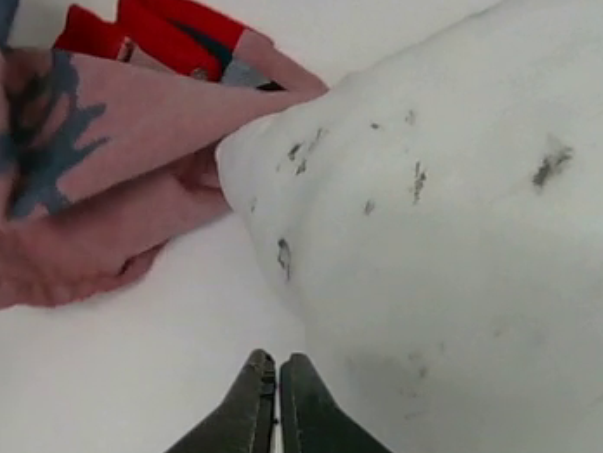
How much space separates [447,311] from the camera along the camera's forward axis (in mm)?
195

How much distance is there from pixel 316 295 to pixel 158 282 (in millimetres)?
231

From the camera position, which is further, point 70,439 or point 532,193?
point 70,439

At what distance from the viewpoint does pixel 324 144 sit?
245 millimetres

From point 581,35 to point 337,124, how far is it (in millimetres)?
83

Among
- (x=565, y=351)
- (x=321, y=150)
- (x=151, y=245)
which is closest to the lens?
(x=565, y=351)

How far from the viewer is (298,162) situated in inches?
10.01

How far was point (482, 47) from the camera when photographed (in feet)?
0.75

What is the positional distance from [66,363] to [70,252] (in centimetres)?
8.1

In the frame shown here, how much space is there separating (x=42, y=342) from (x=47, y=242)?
0.08 metres

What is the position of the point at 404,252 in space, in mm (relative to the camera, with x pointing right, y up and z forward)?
(31, -8, 209)

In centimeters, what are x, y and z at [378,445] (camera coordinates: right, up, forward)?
(1.0, -2.9, 9.0)

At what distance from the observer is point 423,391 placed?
195 millimetres

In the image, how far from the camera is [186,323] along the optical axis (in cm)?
42.4

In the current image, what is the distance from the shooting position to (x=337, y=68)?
42.5 cm

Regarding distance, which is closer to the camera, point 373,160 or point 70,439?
point 373,160

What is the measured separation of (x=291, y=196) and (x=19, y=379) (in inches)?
12.27

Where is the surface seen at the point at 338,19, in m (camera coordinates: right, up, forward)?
(0.022, 0.129, 0.434)

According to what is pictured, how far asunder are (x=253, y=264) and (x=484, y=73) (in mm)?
224

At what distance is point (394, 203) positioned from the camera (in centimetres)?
21.6

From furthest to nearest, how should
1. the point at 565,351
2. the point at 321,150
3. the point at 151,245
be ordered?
the point at 151,245 > the point at 321,150 > the point at 565,351

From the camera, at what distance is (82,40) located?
1.614ft
